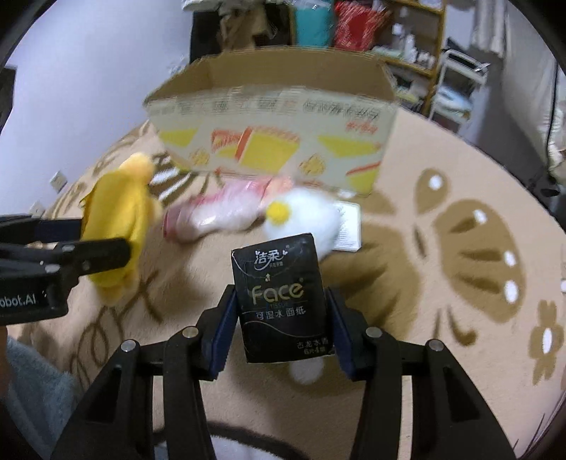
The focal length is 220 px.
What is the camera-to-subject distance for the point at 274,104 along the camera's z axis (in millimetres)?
147

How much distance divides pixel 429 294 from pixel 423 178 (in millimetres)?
151

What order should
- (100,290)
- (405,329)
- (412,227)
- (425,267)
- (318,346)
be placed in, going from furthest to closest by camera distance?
(412,227), (425,267), (405,329), (100,290), (318,346)

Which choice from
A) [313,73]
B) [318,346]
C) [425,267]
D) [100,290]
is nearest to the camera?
[318,346]

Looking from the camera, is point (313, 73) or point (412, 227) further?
point (313, 73)

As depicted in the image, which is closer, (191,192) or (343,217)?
(343,217)

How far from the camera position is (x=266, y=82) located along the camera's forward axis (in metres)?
0.25

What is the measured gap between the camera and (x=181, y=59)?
818 millimetres

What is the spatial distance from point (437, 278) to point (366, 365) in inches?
6.08

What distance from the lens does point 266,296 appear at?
0.11 m

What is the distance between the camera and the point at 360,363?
0.206ft

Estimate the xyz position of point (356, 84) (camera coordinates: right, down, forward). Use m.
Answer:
(0.096, -0.196, 0.223)

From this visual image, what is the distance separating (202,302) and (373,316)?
14.3cm

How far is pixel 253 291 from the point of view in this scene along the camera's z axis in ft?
0.36

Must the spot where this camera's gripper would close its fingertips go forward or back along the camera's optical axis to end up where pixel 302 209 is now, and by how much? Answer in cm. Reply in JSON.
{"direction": "forward", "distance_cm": 2.1}

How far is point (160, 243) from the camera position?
0.21m

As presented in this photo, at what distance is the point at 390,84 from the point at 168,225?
0.25 metres

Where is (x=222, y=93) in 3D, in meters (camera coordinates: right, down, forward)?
(-0.048, -0.114, 0.144)

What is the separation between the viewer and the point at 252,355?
0.10m

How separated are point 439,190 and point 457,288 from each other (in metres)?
0.13

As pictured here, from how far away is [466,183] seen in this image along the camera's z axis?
0.725 feet

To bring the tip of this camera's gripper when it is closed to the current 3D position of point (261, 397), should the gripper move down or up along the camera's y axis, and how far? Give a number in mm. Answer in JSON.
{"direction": "down", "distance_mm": 87}

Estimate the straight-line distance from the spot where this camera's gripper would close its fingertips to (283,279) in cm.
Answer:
2.7

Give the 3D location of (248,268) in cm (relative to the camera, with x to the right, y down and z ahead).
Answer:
(-1.8, 1.8, 11.3)

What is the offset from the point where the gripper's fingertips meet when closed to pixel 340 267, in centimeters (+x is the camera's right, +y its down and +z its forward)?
(4.8, -0.9, 5.2)

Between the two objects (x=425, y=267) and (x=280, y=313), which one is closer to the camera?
(x=280, y=313)

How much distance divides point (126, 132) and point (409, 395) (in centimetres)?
142.1
